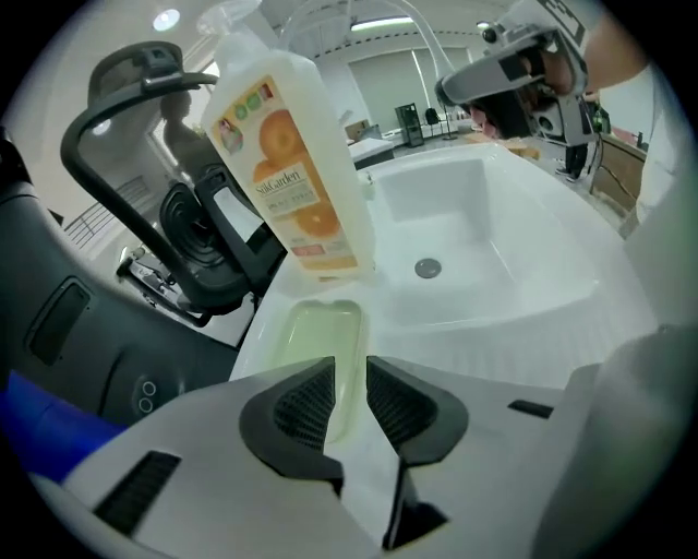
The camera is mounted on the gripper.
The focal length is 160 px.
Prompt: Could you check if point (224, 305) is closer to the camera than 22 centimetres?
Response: No

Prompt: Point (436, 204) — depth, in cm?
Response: Approx. 39.3 centimetres

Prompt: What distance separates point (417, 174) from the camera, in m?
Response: Approx. 0.361 metres

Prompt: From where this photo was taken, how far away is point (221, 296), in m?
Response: Approx. 0.433 metres

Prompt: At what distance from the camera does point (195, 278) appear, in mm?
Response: Approx. 381 millimetres

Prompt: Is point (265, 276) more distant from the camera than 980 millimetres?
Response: No

